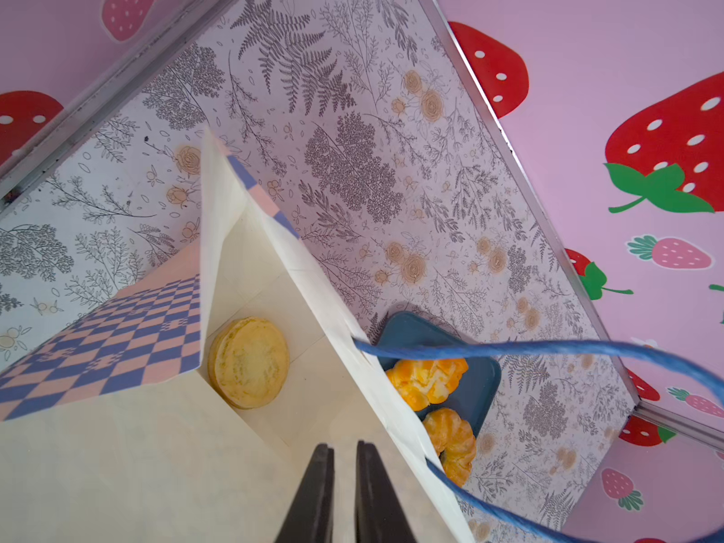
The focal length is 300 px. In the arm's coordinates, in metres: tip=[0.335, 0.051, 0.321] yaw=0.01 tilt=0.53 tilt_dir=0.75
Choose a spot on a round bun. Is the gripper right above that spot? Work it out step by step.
Round bun: at (249, 357)
Spot straight below the gripper: (250, 296)
Gap right in the image ≈ -0.010 m
Gap up in the image ≈ -0.051 m
Image right, in the arm's axes = (cos(yaw), sin(yaw)) = (cos(0.01), sin(0.01)) = (1.000, 0.010)
Image up, in the arm's axes = (-sin(yaw), cos(yaw)) = (-0.010, 1.000)
Move = gap right × image right + gap up × image up = -0.010 × (1.000, 0.010) + (-0.051) × (-0.010, 1.000) = (-0.009, -0.051) m
Target = tip + move = (0.335, 0.051) + (-0.009, -0.051) = (0.326, 0.000) m
Length of the move = √((-0.009)² + (-0.051)²) = 0.052 m
Lined up (within 0.02 m)? 0.052 ≥ 0.02, so no
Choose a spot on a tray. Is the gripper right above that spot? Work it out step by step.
Tray: at (409, 331)
Spot straight below the gripper: (250, 296)
Gap right in the image ≈ 0.222 m
Gap up in the image ≈ -0.062 m
Image right, in the arm's axes = (cos(yaw), sin(yaw)) = (cos(0.01), sin(0.01)) = (1.000, 0.010)
Image up, in the arm's axes = (-sin(yaw), cos(yaw)) = (-0.010, 1.000)
Move = gap right × image right + gap up × image up = 0.222 × (1.000, 0.010) + (-0.062) × (-0.010, 1.000) = (0.223, -0.060) m
Target = tip + move = (0.335, 0.051) + (0.223, -0.060) = (0.558, -0.009) m
Length of the move = √(0.223² + (-0.060)²) = 0.231 m
Lined up (within 0.02 m)? 0.231 ≥ 0.02, so no
